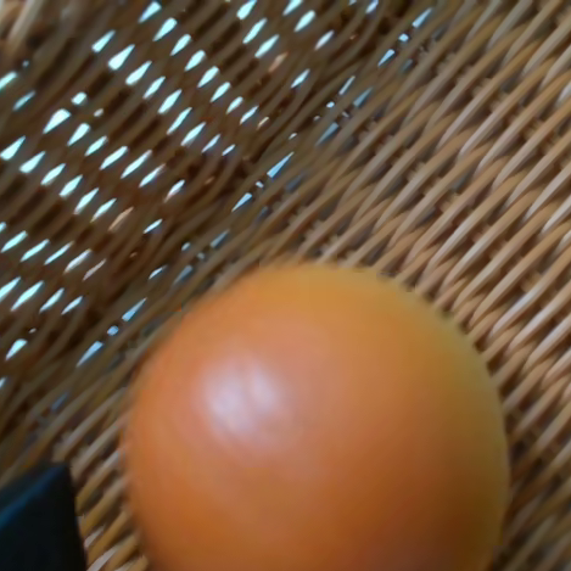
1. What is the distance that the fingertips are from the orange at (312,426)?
0.5 inches.
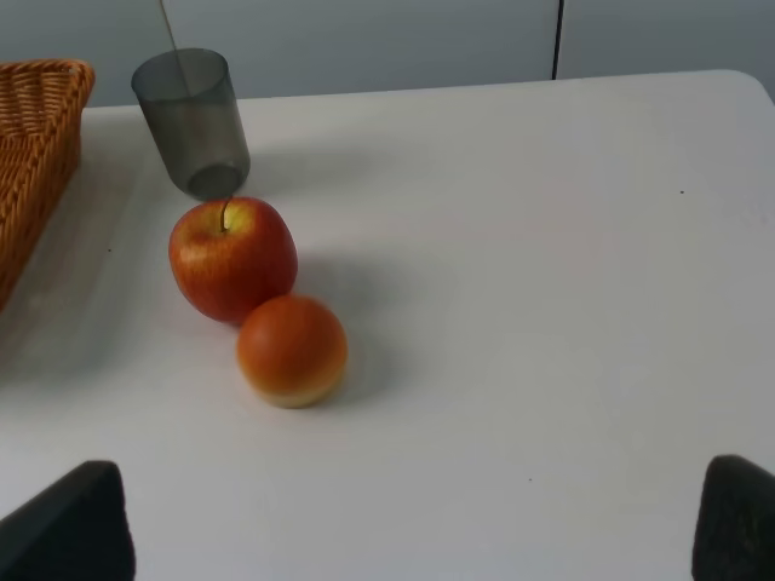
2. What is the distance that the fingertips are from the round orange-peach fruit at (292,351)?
11.6 inches.
